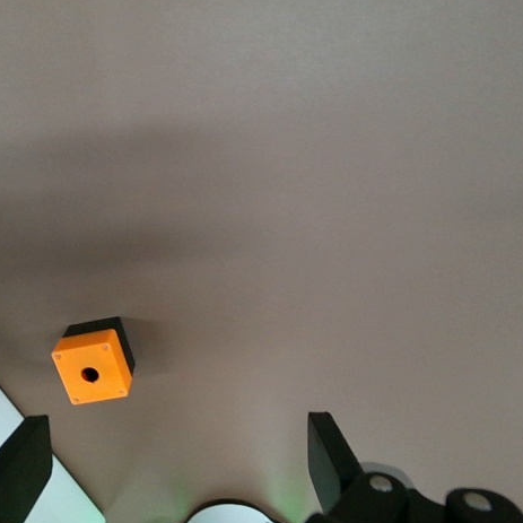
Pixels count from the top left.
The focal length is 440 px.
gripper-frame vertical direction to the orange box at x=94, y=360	Down.
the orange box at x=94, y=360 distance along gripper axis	13.3 inches.
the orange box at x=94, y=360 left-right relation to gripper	Left.
